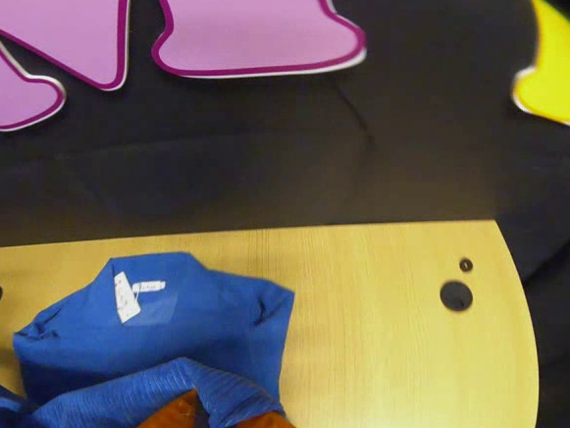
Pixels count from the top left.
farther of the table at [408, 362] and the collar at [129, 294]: collar
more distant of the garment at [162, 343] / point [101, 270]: point [101, 270]
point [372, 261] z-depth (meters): 0.461
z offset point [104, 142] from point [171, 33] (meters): 0.097
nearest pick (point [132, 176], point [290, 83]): point [290, 83]
